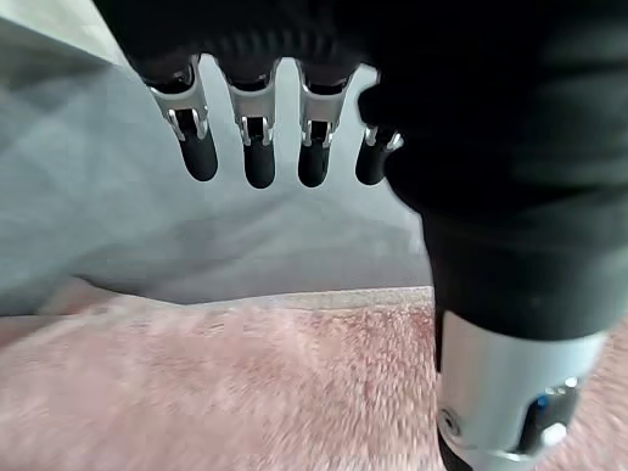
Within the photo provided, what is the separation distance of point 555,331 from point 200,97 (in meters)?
0.122

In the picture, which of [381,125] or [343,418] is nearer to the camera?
[381,125]

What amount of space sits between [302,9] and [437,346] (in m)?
0.069

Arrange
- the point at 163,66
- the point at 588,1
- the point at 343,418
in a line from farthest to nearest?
the point at 343,418, the point at 163,66, the point at 588,1

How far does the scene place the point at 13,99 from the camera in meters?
0.167

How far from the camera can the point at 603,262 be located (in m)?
0.055

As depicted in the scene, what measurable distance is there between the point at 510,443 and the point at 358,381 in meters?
0.076

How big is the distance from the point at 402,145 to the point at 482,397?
2.05 inches

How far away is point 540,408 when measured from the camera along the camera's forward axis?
2.79 inches

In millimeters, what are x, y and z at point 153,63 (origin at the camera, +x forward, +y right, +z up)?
(87, -36, 38)

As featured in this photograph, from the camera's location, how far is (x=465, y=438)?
0.086 metres

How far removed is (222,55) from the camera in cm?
7.9

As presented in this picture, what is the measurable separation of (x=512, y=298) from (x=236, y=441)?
13.1 cm

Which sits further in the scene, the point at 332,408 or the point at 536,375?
the point at 332,408

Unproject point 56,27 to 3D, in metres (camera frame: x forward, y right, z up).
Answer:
(0.135, -0.089, 0.071)

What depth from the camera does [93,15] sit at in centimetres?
15.2

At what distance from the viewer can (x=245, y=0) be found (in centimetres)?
6.3

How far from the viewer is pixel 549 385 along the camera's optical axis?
67 mm

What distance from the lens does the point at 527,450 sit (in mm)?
79

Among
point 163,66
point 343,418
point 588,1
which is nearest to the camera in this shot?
point 588,1

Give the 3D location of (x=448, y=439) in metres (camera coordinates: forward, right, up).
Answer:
(0.093, 0.034, -0.052)

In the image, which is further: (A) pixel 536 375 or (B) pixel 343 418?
(B) pixel 343 418
